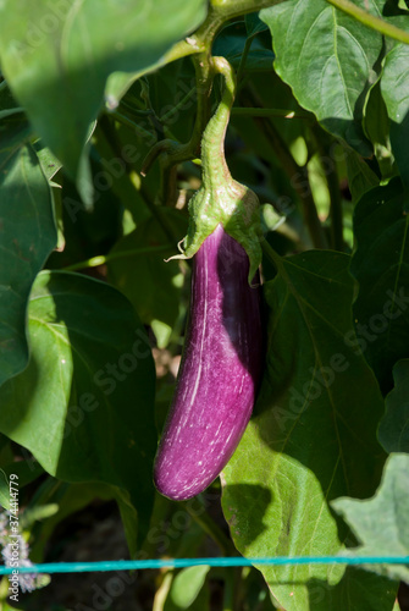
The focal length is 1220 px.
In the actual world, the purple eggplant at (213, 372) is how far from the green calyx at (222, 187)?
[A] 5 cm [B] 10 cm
[B]
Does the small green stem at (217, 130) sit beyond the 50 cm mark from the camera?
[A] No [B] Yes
[B]
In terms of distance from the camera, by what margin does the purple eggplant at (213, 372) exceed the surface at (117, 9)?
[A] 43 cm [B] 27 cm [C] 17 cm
[C]
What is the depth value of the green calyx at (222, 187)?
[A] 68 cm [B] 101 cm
[A]
